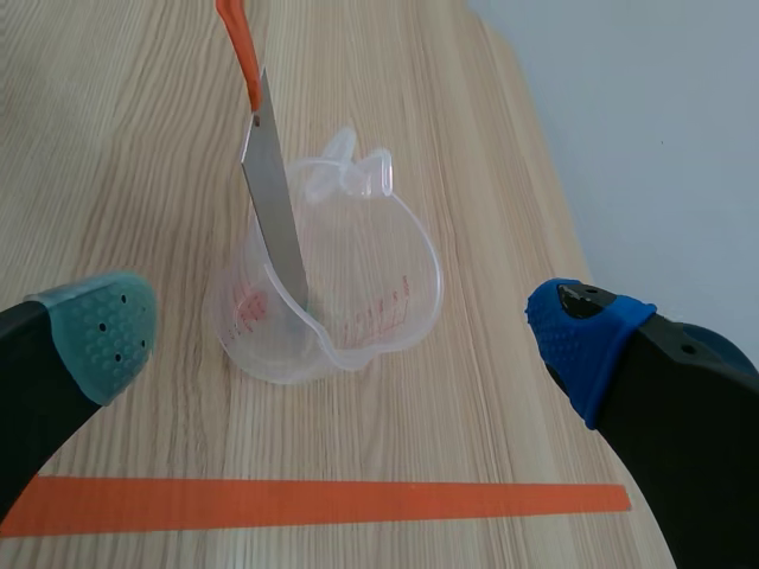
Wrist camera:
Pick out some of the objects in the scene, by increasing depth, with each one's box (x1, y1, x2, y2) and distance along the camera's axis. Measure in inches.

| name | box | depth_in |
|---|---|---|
| knife with orange handle | [216, 0, 308, 308] | 5.8 |
| orange tape strip | [0, 477, 630, 537] | 6.6 |
| clear plastic measuring cup | [206, 129, 444, 384] | 9.9 |

